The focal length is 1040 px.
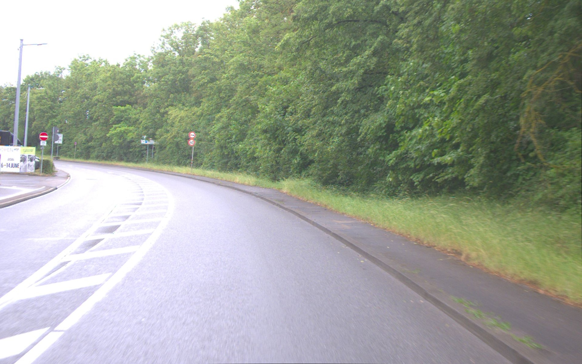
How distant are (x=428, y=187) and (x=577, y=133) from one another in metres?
12.5

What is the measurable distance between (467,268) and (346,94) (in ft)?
80.7

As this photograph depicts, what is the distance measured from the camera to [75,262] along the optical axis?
15.5 meters

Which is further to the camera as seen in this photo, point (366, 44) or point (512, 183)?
point (366, 44)

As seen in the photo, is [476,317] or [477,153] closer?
[476,317]

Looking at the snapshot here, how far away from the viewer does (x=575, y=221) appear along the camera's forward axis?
67.6 feet

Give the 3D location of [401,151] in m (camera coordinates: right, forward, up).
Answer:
(3.81, 35.26, 0.92)

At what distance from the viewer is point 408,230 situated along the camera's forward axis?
21422 millimetres

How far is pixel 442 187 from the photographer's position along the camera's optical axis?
33152 millimetres

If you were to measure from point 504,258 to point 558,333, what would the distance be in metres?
5.62

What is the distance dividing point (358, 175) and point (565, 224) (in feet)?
77.7

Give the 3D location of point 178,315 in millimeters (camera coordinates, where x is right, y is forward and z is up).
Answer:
(-1098, 10321, -1357)

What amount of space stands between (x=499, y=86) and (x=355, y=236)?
816 cm

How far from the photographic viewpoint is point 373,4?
123 ft

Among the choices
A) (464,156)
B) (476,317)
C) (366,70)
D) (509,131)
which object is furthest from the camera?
(366,70)

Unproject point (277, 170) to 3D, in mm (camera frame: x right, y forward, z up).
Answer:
(-695, 64525, 494)

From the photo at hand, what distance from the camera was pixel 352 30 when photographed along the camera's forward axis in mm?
37516

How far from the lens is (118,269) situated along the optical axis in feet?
48.4

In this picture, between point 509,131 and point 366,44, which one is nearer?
point 509,131

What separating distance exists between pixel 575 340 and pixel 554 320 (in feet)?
3.63

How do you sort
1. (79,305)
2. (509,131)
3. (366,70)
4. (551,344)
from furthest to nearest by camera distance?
(366,70) → (509,131) → (79,305) → (551,344)

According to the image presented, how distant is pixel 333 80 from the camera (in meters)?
39.9

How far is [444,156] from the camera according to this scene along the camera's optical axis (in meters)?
30.3
